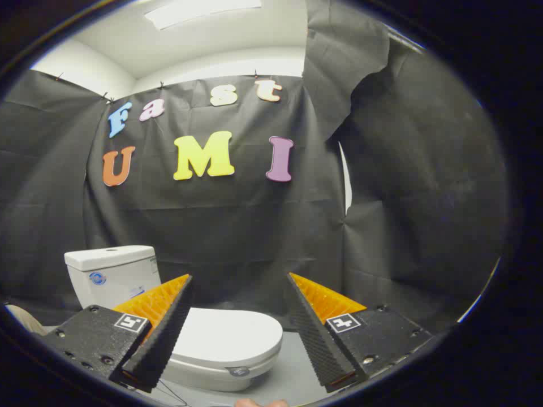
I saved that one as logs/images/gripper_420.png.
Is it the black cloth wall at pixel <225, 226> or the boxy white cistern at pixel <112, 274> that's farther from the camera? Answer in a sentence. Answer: The black cloth wall is further.
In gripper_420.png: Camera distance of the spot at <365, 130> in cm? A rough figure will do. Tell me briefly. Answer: 67 cm or so.
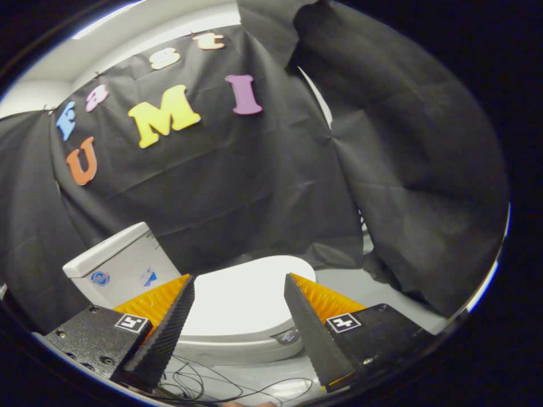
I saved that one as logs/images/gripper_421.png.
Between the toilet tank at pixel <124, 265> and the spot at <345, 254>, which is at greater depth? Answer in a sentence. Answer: That's the spot at <345, 254>.
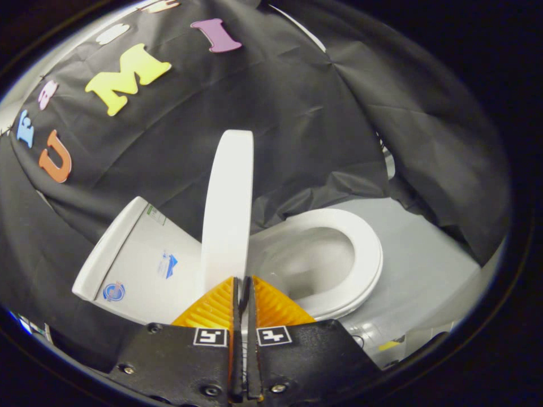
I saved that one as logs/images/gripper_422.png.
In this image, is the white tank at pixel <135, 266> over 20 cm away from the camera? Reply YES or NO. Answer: YES
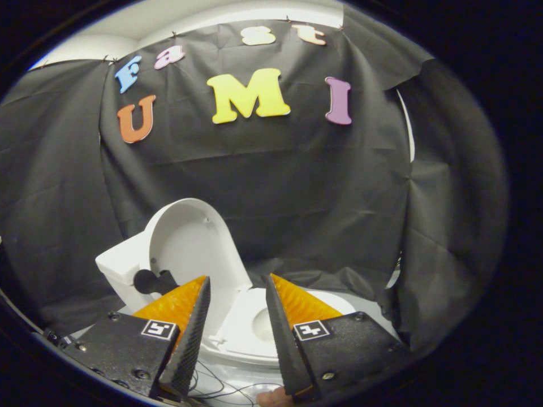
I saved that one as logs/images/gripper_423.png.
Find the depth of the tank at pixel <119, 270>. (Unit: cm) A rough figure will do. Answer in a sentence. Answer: The tank at pixel <119, 270> sits about 21 cm away.
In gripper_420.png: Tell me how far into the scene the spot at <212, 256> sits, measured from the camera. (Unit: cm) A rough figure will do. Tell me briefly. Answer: Somewhere near 108 cm.
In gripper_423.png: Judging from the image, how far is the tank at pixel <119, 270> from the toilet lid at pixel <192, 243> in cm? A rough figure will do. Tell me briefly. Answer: 23 cm or so.
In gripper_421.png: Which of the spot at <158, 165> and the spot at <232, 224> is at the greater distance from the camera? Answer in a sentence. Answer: I'd go with the spot at <232, 224>.
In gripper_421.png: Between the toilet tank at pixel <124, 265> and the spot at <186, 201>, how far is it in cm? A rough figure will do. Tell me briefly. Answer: Around 69 cm, point to point.
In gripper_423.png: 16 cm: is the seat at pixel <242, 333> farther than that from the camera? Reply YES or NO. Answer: YES
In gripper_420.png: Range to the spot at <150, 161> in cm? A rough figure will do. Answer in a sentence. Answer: It's about 104 cm away.
